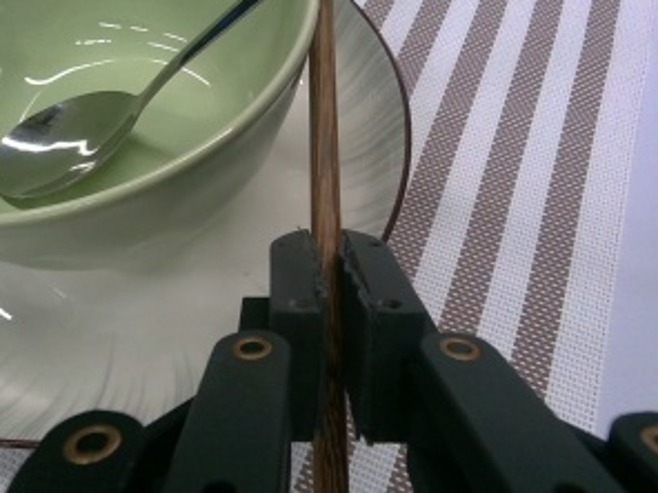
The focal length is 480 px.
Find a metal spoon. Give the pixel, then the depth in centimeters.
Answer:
(63, 134), 13.5 centimeters

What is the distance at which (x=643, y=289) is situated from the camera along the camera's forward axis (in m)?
0.163

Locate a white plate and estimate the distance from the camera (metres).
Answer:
(147,345), 0.132 metres

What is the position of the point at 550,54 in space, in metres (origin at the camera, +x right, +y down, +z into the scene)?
(0.090, -0.079, 0.205)

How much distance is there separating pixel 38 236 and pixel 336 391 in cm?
6.0

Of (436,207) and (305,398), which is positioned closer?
(305,398)

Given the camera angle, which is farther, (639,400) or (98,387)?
(639,400)

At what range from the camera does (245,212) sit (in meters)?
0.154

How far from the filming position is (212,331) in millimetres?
135

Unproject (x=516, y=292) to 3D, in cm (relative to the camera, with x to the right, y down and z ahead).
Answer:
(5.9, 1.4, 15.8)

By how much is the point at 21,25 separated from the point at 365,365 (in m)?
0.151

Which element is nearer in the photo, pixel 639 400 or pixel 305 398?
pixel 305 398

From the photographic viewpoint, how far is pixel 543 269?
163 millimetres

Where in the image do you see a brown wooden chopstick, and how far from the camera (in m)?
(325, 134), 0.096 m

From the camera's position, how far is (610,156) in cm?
18.5

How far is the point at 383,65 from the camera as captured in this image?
0.502 feet

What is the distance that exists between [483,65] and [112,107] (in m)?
0.144

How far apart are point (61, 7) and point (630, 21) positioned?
0.743 feet

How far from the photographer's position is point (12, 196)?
132 millimetres

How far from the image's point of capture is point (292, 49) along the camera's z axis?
0.090 metres
